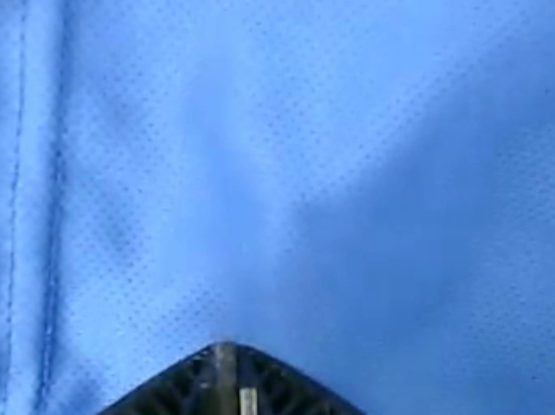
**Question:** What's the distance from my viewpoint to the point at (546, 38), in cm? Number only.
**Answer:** 14

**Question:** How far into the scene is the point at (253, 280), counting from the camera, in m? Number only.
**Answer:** 0.15

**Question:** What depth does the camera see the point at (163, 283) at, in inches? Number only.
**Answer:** 6

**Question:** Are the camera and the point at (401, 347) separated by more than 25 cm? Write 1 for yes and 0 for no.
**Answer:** 0

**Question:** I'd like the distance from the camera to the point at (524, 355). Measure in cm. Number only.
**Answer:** 16

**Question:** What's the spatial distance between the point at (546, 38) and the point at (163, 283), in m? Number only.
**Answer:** 0.09

